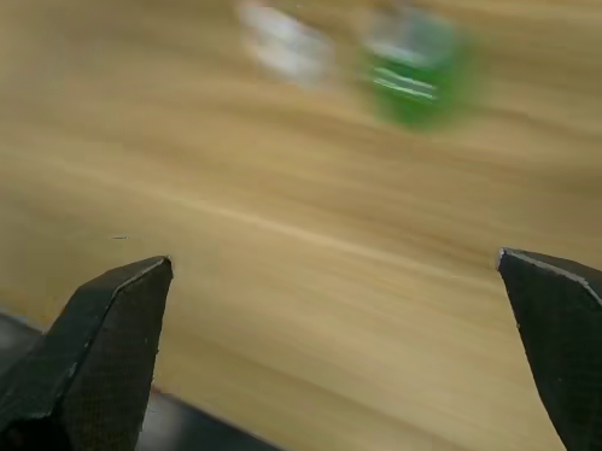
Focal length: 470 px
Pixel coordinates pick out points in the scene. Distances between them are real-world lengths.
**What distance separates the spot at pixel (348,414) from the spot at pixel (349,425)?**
0.4cm.

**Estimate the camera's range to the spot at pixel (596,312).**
7.0cm.

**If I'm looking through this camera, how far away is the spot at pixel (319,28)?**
23.2cm.

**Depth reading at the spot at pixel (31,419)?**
5.6cm.

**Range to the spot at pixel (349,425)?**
19.5cm.

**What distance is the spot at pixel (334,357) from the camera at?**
20.1cm.

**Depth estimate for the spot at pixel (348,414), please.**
19.6cm.

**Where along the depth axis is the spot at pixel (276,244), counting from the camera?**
21.8cm.

